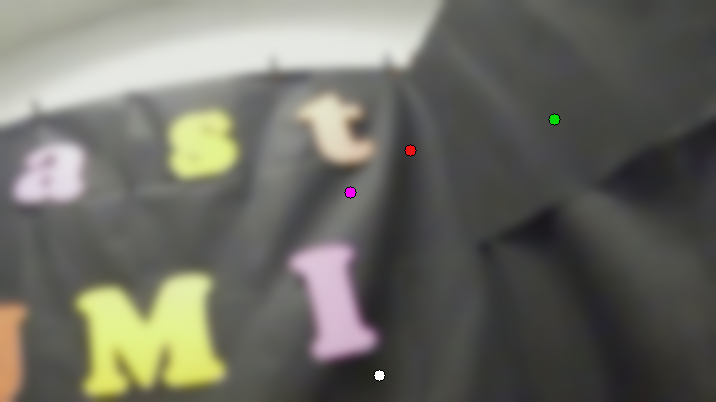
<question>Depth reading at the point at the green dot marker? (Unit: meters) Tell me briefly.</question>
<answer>0.811 meters from the camera.</answer>
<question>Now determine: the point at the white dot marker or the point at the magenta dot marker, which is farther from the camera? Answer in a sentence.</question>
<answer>The more distant is the point at the magenta dot marker.</answer>
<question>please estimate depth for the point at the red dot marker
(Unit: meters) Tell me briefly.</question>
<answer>1.274 meters.</answer>
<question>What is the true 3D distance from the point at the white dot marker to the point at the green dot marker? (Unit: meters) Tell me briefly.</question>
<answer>Just about 0.788 meters.</answer>
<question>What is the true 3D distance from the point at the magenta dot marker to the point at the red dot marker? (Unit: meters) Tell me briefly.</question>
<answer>About 0.268 meters apart.</answer>
